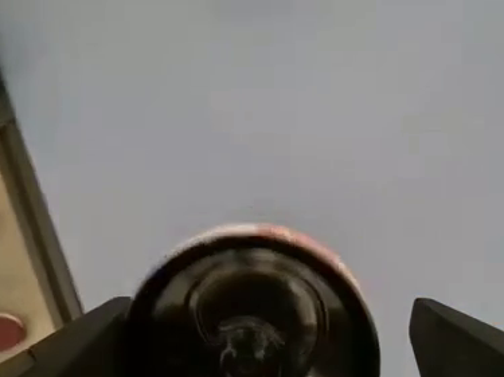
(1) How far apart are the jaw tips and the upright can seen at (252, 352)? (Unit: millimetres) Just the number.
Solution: 19
